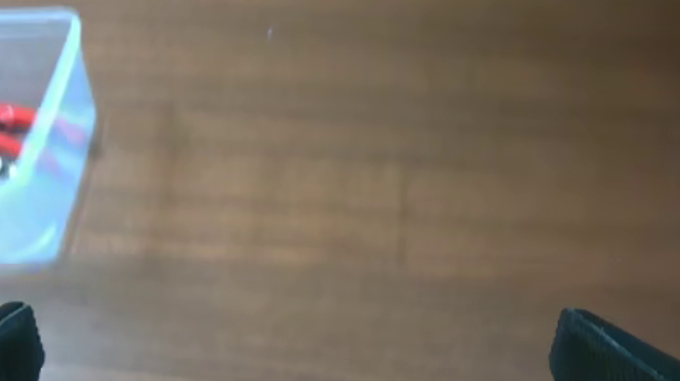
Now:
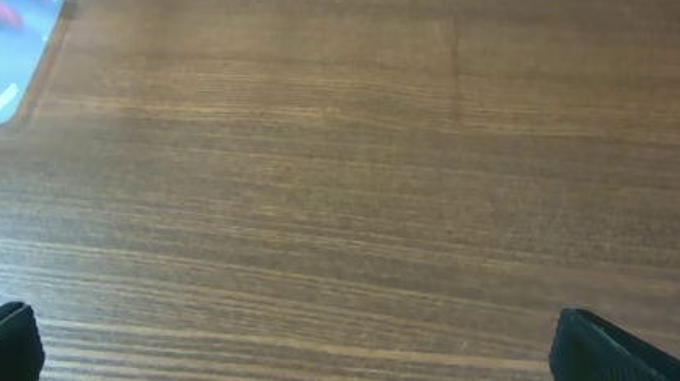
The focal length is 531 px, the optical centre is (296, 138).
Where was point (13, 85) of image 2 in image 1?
[53, 225]
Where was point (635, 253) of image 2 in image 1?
[528, 379]
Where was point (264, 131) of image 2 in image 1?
[254, 269]
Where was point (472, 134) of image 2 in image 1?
[414, 274]
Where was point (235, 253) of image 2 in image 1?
[231, 378]
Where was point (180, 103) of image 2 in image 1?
[187, 243]
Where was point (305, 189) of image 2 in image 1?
[285, 323]
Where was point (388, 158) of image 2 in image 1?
[349, 295]
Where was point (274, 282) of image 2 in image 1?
out of view
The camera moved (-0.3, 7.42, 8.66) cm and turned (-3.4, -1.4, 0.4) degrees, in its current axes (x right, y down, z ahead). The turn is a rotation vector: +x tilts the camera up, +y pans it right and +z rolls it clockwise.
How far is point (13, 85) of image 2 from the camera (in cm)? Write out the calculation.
In image 1: (53, 225)
Lens distortion: small
Without the rotation = (53, 225) rotated by (3.4, 1.4, -0.4) degrees = (71, 194)
Shift in y = 194 - 85 = 109 px
Pixels from centre = 194 - 138 = 56 px
Depth = (focal length · move down - pixels from centre · move ahead) / shift = (531 · 7.42 - 56 · 8.66) / 109 = (3940.02 - 484.96) / 109 = 3455.06 / 109 = 31.7 cm
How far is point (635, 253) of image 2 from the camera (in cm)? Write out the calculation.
In image 1: (528, 379)
Lens distortion: small
Without the rotation = (528, 379) rotated by (3.4, 1.4, -0.4) degrees = (539, 343)
Shift in x = 539 - 635 = -96 px
Pixels from centre = 539 - 296 = 243 px
Depth = (focal length · move right - pixels from centre · move ahead) / shift = (531 · (-0.3) - 243 · 8.66) / (-96) = (-159.3 - 2104.38) / (-96) = -2263.68 / (-96) = 23.6 cm
